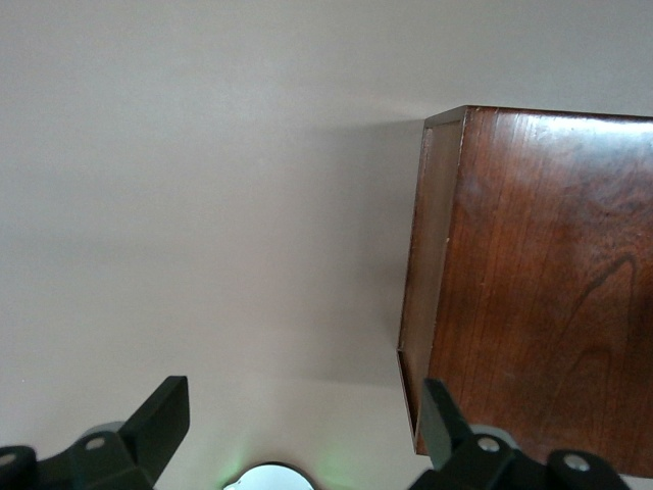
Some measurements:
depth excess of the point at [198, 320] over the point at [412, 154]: 8.8 cm
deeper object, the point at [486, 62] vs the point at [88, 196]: the point at [88, 196]
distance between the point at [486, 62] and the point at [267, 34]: 28.4 cm
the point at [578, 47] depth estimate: 49.0 cm
